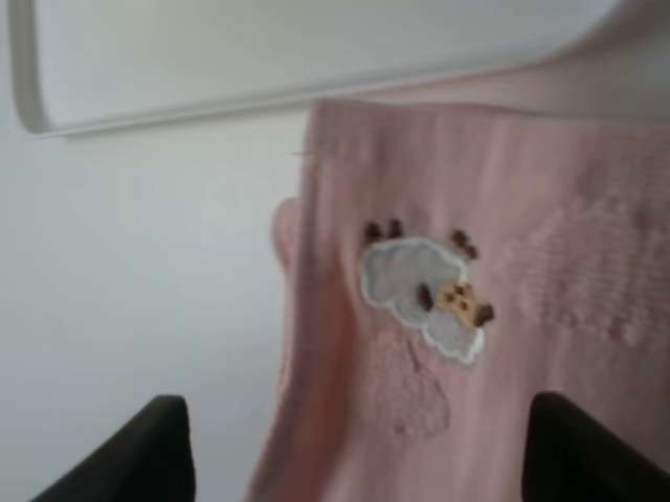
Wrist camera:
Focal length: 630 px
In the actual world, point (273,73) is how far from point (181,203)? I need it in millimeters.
roughly 80 mm
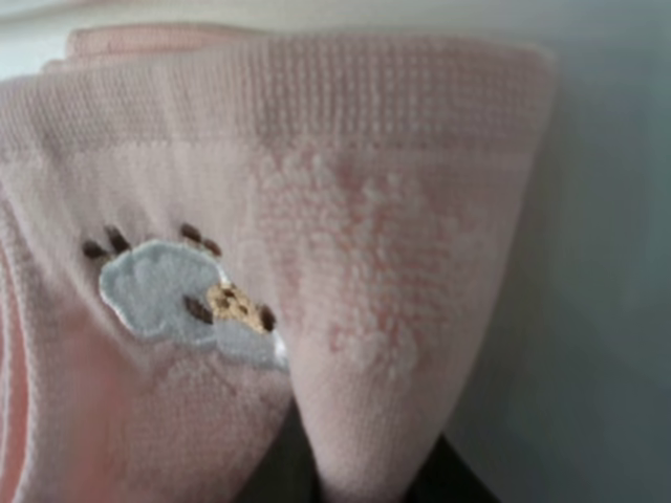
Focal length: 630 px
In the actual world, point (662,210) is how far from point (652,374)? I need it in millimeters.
roughly 26 mm
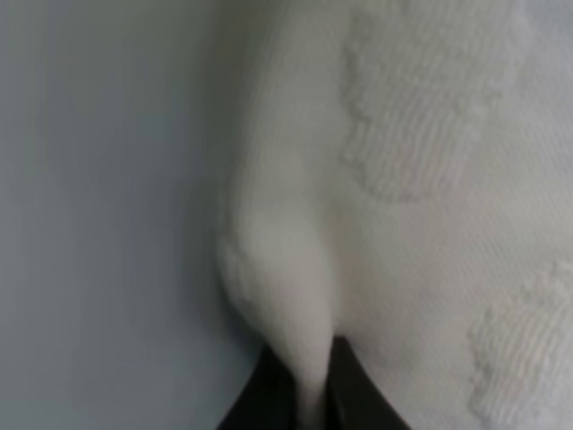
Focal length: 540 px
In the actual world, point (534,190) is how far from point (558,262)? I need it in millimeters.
roughly 15 mm
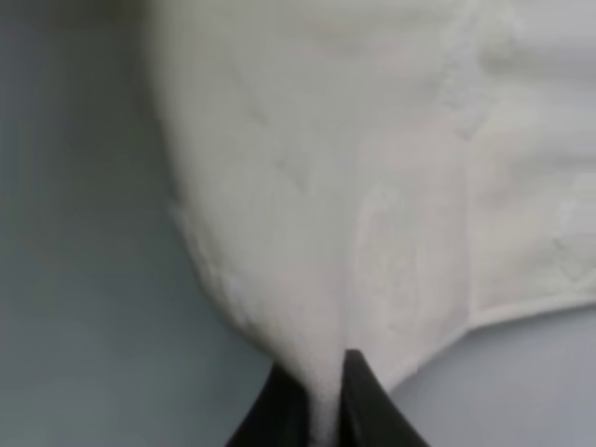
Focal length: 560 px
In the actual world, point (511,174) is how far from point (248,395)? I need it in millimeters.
roughly 113 mm
